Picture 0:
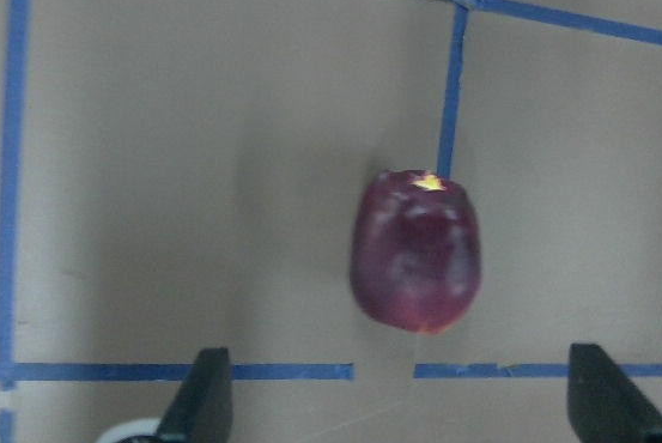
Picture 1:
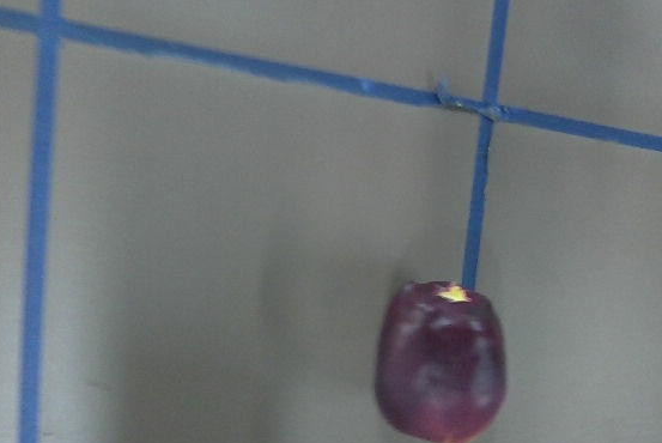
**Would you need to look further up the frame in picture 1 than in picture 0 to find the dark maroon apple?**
no

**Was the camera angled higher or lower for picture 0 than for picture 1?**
lower

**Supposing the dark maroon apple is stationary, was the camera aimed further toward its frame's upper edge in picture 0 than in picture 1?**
no

